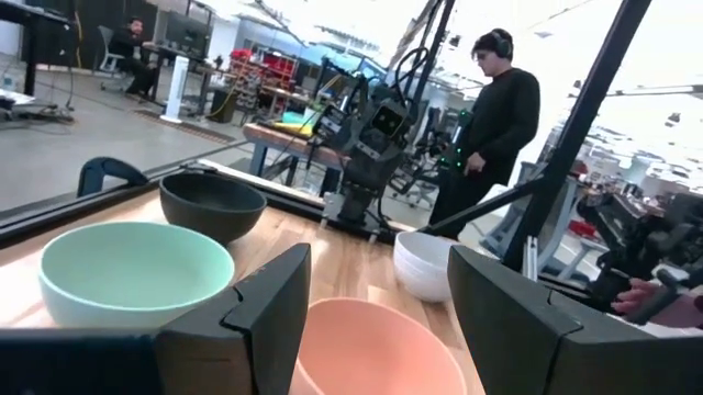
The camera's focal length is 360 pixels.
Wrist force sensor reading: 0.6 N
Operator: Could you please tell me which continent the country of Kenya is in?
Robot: Kenya is in Africa.
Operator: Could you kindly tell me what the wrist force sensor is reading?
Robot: 0.6 N.
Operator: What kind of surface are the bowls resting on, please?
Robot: A light wooden tabletop.
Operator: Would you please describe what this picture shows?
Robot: A robot gripper reaches over a wooden tabletop with several colored bowls, while people and robotic equipment are visible in the large room behind it.
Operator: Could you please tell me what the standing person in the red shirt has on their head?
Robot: Headphones, but the shirt is black.
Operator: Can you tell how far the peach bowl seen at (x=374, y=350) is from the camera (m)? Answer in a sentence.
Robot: Its depth is about 0.351 meters.
